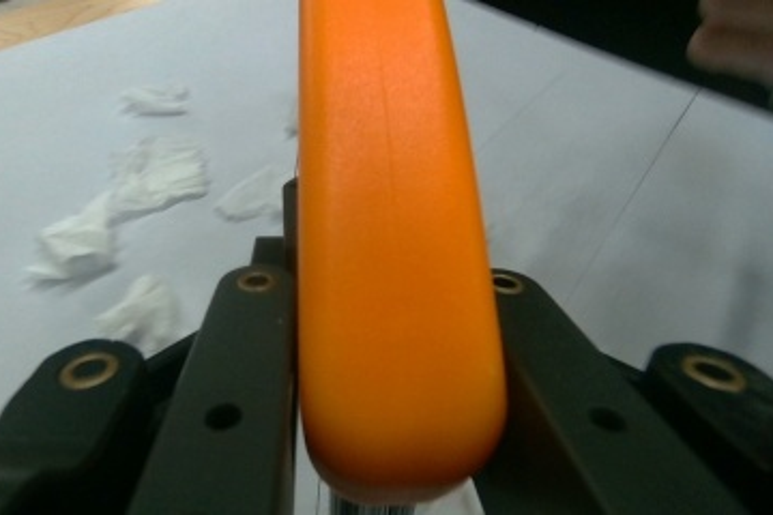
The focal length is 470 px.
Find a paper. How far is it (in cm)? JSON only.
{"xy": [250, 200], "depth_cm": 25.3}
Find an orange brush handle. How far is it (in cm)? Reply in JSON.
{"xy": [402, 380], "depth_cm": 6.4}
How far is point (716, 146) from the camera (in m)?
0.339
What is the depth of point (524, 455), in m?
0.061
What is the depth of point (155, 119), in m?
0.295
